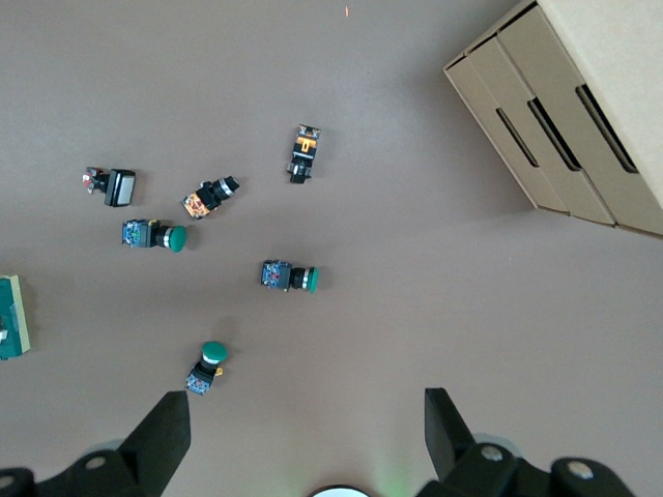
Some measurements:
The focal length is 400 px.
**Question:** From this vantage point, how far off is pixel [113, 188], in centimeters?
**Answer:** 53.3 cm

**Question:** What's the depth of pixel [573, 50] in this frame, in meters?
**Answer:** 0.302 m

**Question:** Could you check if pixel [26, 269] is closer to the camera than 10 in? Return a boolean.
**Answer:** false

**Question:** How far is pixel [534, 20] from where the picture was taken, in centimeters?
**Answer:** 31.2 cm

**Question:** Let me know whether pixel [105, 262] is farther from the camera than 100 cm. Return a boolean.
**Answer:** false

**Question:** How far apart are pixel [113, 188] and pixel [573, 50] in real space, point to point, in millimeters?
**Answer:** 535 mm

